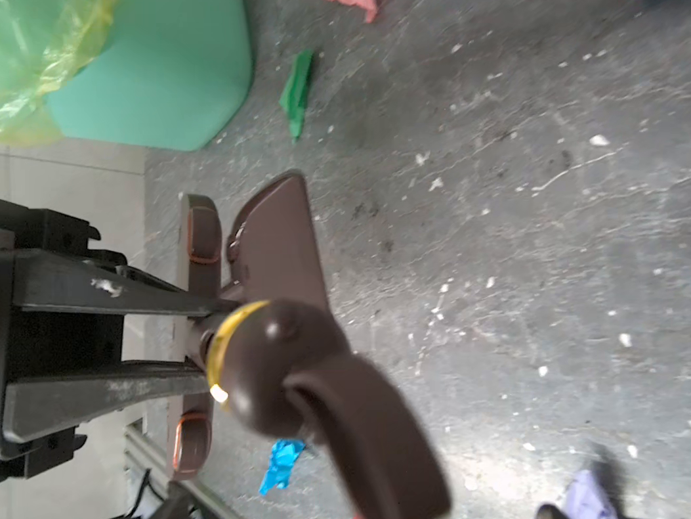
Compared with the spot at (436, 332), is the spot at (271, 60) farther from the camera? Yes or no? Yes.
Can you tell how much farther the camera is from the spot at (590, 211) than from the spot at (118, 292), in cm? Roughly 8.2 centimeters.
Tell me the distance between the spot at (483, 125) and the spot at (118, 292). [cm] Roughly 24.2 centimeters.
The spot at (329, 55) closer than the spot at (483, 125)? Yes or no? No.
I'd like the distance from the camera to the spot at (324, 302). [cm] The spot at (324, 302) sits about 41.8 centimeters away.
